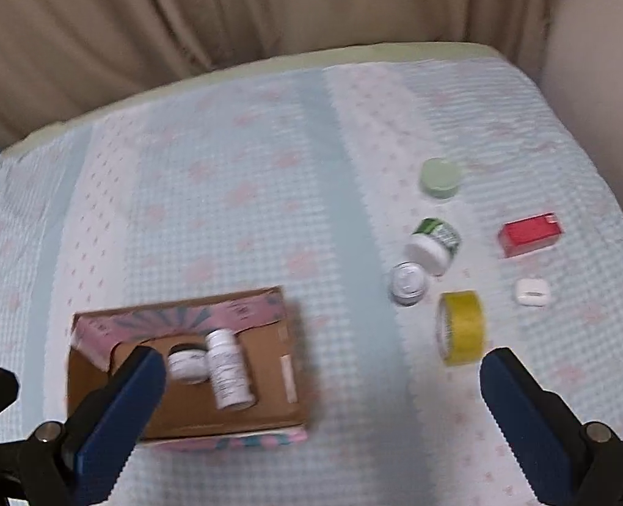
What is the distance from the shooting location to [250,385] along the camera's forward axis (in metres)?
0.480

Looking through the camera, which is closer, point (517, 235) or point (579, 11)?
point (517, 235)

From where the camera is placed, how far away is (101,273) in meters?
0.597

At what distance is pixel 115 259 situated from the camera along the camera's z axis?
60.9 centimetres

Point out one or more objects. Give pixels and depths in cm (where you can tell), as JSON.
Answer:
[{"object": "white bottle", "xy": [228, 368], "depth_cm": 45.5}, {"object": "open cardboard box", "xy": [286, 395]}, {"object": "small white jar", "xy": [188, 365], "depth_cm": 46.0}, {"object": "pale green lidded jar", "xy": [440, 179], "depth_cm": 57.4}, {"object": "red box", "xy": [531, 235], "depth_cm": 50.6}, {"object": "small silver-topped jar", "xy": [408, 284], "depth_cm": 50.0}]

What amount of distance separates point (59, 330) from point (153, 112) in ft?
1.768

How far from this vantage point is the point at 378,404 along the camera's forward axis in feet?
1.494

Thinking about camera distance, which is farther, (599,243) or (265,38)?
(265,38)

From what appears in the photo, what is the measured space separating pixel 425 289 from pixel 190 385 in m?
0.356

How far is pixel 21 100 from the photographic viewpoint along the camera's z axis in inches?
31.70

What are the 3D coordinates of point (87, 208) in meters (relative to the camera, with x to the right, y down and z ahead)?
(-0.468, -0.090, 0.676)

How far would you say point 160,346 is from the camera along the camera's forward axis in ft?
1.696

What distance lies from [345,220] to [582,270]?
41.1 centimetres

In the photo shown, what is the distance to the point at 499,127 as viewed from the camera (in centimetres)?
66.3

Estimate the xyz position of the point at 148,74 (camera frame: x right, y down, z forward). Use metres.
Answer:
(-0.451, -0.486, 0.876)

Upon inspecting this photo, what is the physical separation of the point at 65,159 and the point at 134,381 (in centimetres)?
91.9

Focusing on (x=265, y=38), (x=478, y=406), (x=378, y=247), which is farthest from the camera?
(x=265, y=38)

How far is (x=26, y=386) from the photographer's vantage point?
0.498 meters
